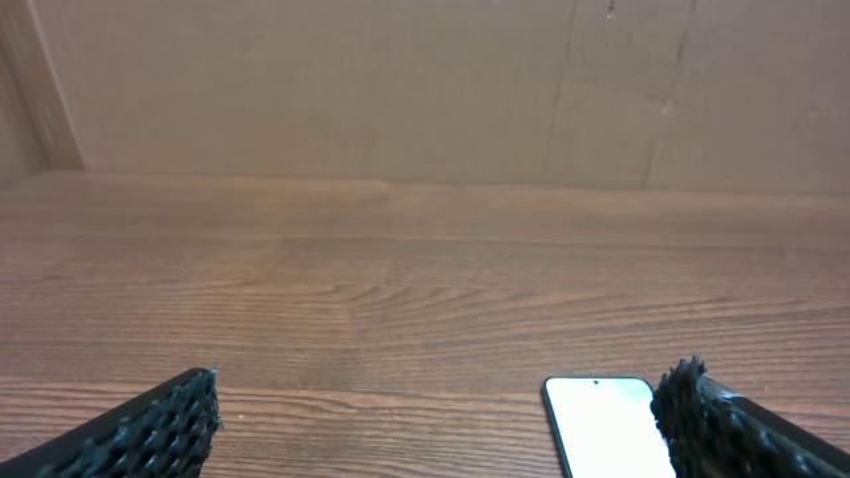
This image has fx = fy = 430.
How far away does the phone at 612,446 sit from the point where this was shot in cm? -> 26.4 cm
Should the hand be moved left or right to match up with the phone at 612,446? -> right
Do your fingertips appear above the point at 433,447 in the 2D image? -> yes
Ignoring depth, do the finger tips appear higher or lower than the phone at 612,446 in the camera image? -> higher
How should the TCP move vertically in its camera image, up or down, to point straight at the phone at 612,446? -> down
